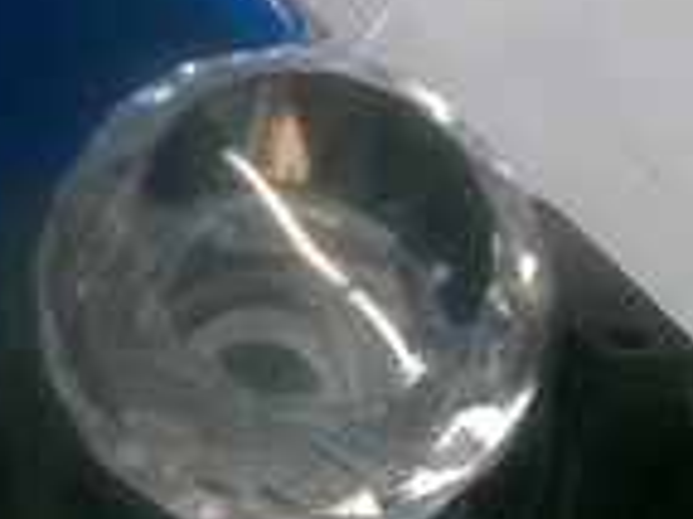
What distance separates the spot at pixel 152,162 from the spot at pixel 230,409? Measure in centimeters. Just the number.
2.4
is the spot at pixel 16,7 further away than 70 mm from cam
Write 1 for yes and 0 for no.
1
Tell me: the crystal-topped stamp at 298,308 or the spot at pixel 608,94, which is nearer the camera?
crystal-topped stamp at 298,308
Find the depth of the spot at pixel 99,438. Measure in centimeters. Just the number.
8.0
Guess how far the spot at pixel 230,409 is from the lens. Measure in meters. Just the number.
0.083
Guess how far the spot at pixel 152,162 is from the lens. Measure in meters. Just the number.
0.092
